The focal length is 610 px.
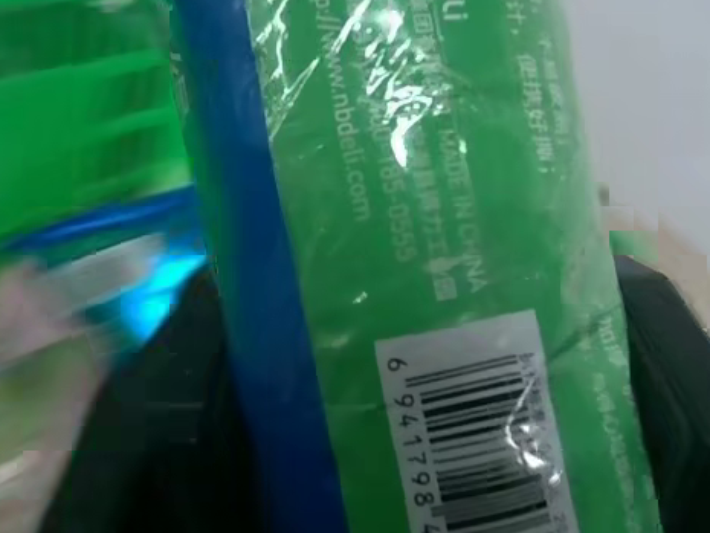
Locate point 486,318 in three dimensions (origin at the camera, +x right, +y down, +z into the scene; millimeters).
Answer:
(13, 5, 58)

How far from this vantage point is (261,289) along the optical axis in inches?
2.34

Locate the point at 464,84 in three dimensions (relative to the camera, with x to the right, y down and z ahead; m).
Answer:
(0.011, -0.018, 0.057)

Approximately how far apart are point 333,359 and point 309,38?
0.031m

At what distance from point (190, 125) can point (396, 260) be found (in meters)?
0.025

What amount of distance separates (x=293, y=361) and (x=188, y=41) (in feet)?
0.110

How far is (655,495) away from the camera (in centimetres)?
6.1

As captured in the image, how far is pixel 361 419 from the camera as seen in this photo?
0.191 ft

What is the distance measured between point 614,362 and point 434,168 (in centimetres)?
2.7

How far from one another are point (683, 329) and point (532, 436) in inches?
0.85

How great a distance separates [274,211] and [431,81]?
0.019m

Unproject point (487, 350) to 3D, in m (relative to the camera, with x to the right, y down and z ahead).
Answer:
(0.013, 0.008, 0.058)

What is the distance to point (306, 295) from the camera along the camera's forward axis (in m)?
0.058

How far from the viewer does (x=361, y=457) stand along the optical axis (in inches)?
2.31

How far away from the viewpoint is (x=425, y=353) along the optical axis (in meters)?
0.058

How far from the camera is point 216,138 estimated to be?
59 mm

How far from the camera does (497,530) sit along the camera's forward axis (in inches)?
2.32

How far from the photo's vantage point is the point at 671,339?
0.206 ft
